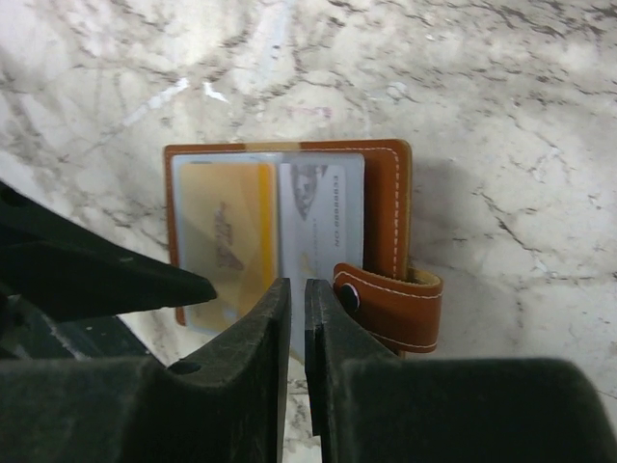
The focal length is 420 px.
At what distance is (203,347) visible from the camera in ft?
0.282

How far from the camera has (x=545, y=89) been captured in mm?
131

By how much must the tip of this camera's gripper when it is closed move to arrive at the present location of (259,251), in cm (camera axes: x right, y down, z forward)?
(-1.9, -1.0, 4.3)

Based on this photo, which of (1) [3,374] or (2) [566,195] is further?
(2) [566,195]

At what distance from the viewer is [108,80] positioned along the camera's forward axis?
0.256 metres

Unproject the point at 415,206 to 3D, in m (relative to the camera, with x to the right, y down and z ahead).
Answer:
(0.042, -0.010, 0.162)

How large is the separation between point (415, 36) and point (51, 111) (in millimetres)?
266

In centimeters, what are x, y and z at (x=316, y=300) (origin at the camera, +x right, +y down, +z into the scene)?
(0.2, 1.9, 11.8)

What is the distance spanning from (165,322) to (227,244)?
97 millimetres

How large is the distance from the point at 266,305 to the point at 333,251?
0.051 metres

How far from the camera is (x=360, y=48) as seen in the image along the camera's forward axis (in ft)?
0.536

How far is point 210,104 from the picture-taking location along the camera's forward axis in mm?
213

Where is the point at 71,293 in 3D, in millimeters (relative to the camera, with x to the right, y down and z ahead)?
(-95, 25, 169)

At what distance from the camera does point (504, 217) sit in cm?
14.5

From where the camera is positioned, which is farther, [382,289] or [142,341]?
[142,341]

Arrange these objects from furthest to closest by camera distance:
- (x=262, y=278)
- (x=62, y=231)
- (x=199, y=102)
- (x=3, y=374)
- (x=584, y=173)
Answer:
(x=199, y=102) > (x=262, y=278) > (x=62, y=231) > (x=584, y=173) > (x=3, y=374)

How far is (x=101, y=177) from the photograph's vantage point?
278 mm

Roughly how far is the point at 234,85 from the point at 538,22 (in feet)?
0.427

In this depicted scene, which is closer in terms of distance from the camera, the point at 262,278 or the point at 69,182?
the point at 262,278

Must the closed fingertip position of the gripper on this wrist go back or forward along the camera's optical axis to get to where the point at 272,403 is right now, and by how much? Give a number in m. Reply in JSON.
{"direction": "back", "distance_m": 0.064}

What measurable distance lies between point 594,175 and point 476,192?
36mm

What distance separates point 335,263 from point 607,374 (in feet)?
0.326

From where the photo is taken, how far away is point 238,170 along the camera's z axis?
19.3 centimetres

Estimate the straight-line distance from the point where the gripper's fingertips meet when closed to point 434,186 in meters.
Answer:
0.063

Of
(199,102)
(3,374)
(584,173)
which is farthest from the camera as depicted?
(199,102)

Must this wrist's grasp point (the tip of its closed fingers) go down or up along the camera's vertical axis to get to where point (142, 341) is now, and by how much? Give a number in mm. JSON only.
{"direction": "down", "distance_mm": 56}

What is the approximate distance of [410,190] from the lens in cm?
13.8
